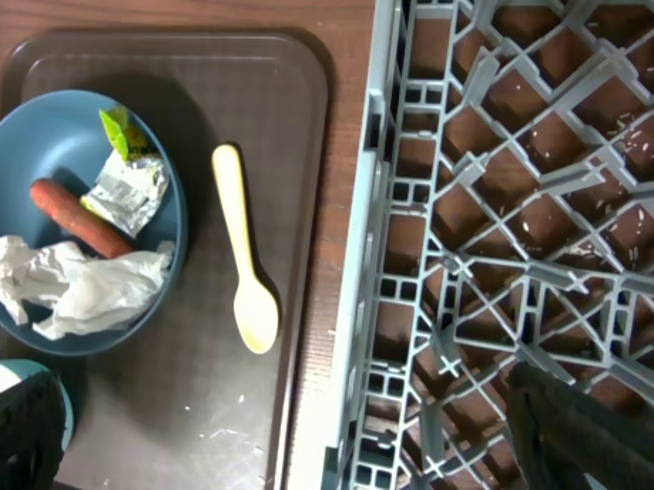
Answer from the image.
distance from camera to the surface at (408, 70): 32.4 cm.
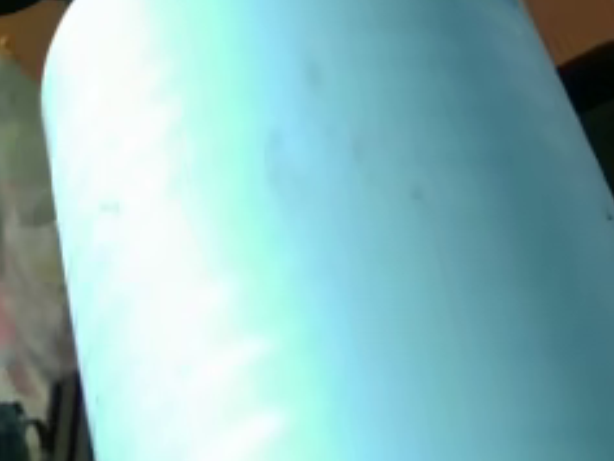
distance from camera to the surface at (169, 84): 8.9 cm.
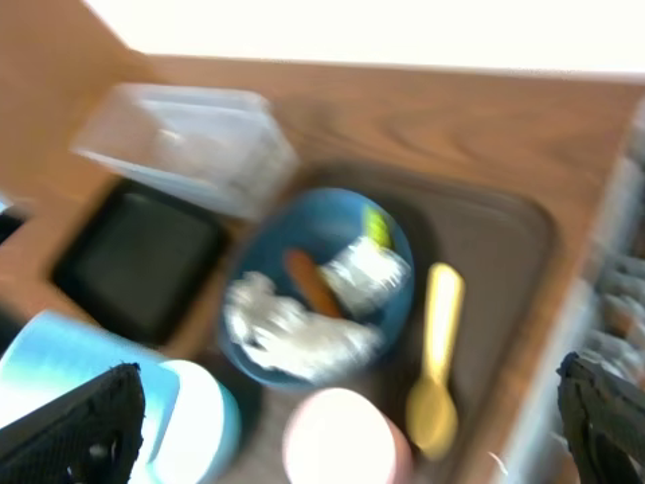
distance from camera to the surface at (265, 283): 44.0 cm.
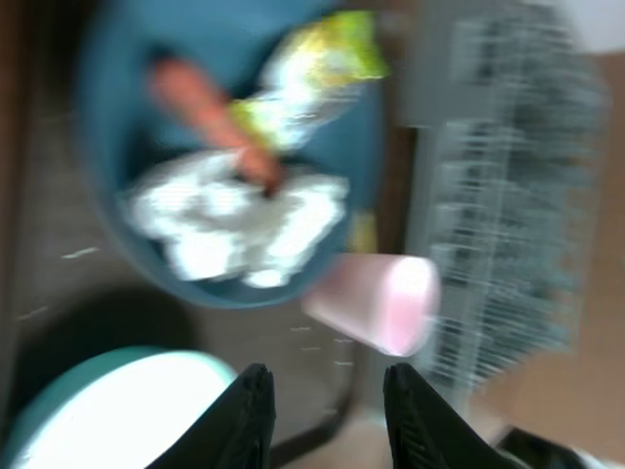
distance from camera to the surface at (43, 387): 21.7 cm.
